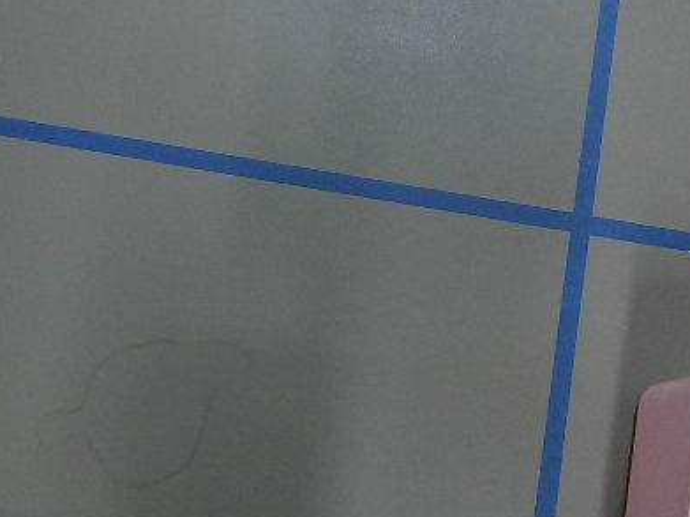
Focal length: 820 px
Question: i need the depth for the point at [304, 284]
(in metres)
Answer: Approximately 0.413 metres

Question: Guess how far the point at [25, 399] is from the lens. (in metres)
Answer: Approximately 0.409 metres

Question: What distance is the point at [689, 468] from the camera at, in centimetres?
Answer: Approximately 31.1 centimetres

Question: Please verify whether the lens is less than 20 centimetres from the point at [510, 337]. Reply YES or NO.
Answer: NO

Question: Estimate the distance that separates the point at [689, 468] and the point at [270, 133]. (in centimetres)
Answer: Approximately 25.0 centimetres

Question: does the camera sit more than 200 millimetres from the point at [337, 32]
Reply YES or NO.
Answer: YES

